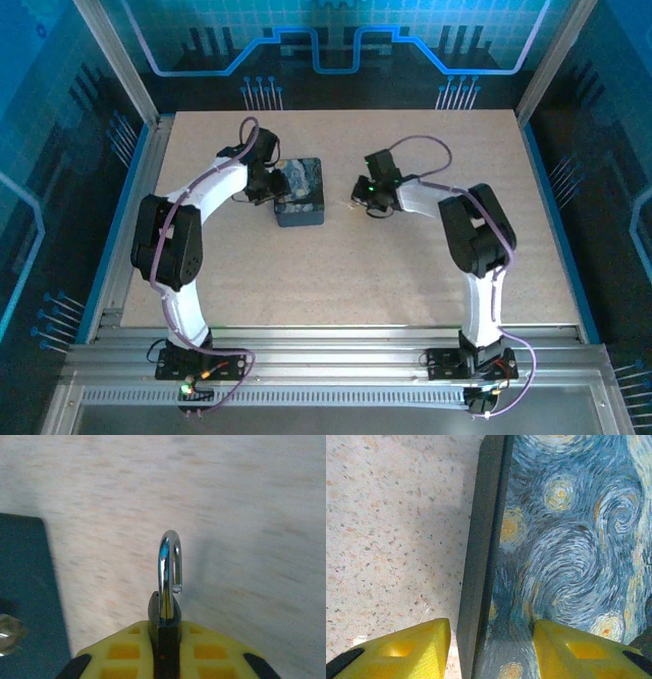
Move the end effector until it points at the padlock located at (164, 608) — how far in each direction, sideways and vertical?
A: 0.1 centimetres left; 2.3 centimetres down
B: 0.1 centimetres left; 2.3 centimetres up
B: 0.1 centimetres left; 2.3 centimetres up

